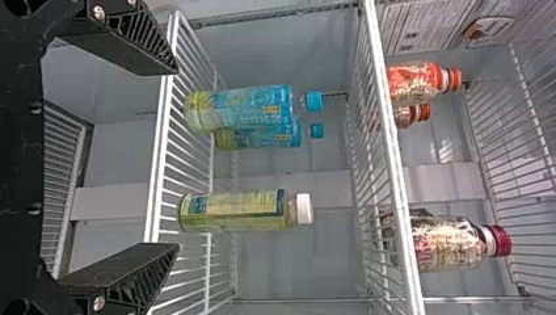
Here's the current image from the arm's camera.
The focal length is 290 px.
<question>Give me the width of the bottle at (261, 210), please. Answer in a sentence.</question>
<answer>That'd be about 53 millimeters.</answer>
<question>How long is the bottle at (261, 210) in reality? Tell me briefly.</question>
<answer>188 millimeters end to end.</answer>
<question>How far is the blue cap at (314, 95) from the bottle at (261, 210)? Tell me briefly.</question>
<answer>approx 186 millimeters</answer>
